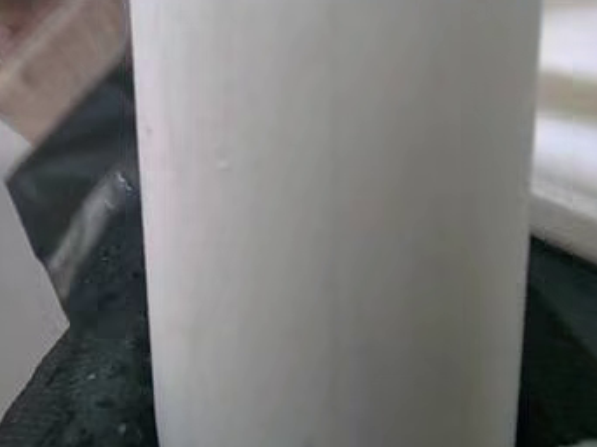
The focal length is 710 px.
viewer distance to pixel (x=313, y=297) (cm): 5
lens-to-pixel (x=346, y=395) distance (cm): 5
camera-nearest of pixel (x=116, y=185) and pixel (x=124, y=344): pixel (x=124, y=344)
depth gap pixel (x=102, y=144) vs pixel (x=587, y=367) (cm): 53
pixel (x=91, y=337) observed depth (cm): 7
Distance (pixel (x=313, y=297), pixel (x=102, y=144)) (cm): 58
